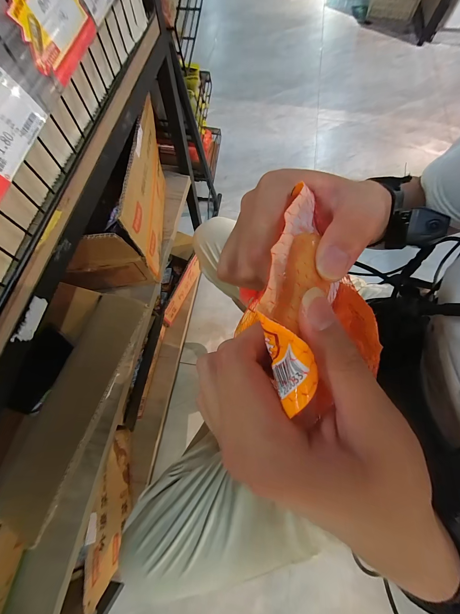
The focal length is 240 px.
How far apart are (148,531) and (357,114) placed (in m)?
2.10

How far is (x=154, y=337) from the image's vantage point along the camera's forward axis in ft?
2.87

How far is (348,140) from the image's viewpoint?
1.41 m

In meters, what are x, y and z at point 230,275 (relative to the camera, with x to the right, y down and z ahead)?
(0.000, -0.021, 0.162)

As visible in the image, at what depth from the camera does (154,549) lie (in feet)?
1.22

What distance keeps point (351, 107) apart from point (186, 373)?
6.190 feet

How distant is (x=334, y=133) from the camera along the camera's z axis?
1429mm

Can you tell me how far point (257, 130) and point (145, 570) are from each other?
1827 mm

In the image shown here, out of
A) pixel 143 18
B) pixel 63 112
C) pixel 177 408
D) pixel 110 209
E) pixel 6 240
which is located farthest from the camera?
pixel 177 408

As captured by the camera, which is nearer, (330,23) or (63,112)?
(63,112)

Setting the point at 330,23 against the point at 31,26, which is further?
the point at 330,23

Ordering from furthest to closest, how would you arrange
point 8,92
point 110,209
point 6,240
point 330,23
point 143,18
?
point 330,23, point 110,209, point 143,18, point 6,240, point 8,92

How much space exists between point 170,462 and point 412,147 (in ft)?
6.71

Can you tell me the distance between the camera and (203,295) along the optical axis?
110.0 cm

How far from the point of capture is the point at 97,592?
0.57 meters

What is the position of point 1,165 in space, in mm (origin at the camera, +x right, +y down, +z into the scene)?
(-182, -112, 193)

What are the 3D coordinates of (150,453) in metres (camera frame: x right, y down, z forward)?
(-0.256, 0.470, 0.791)

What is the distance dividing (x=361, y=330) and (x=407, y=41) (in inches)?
109.09

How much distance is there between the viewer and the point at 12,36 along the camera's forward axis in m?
0.20

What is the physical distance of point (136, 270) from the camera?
54.1cm

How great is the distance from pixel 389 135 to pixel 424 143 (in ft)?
0.73

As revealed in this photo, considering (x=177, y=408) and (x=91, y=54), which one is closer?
(x=91, y=54)

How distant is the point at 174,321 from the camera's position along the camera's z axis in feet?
3.19
